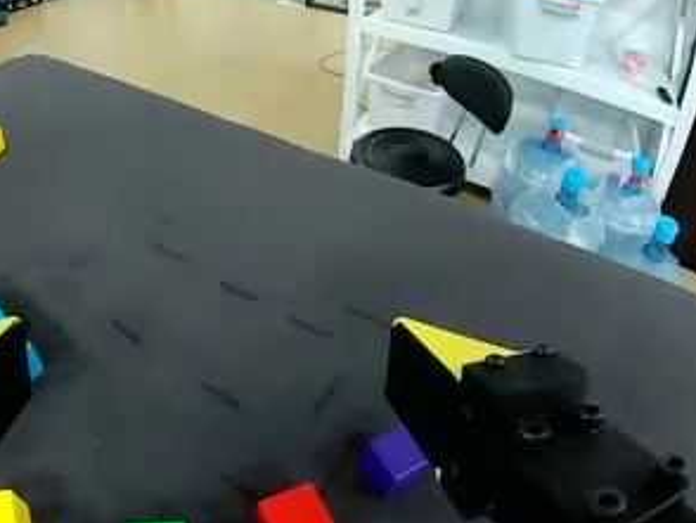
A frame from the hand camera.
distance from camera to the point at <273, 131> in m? about 2.04 m
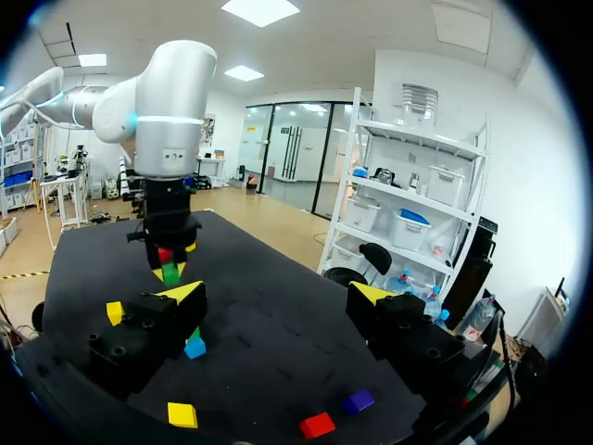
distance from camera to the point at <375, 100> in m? about 1.58 m
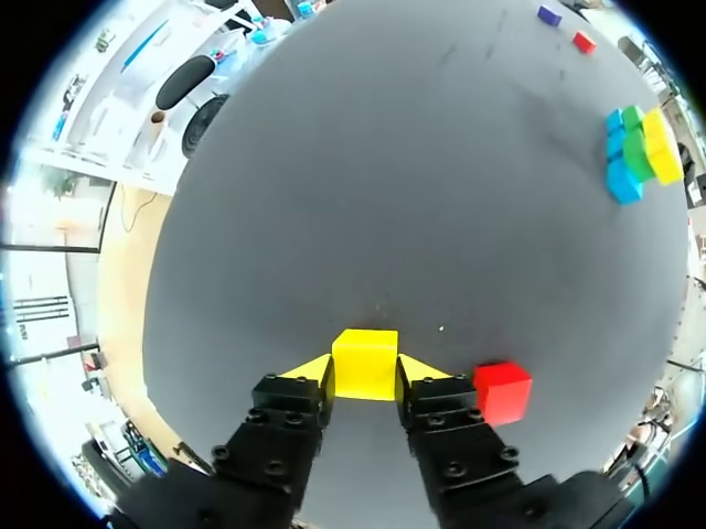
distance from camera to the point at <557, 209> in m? about 0.12 m
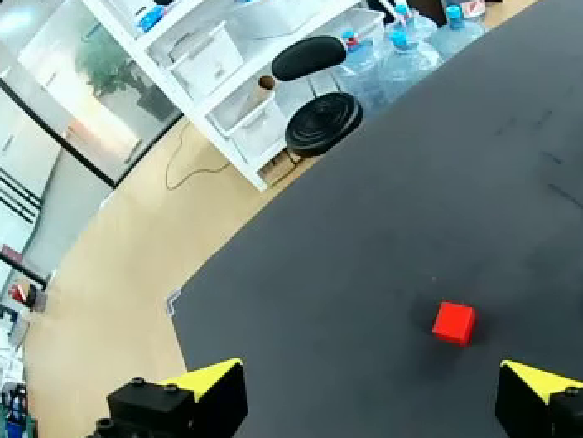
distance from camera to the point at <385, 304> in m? about 0.35 m
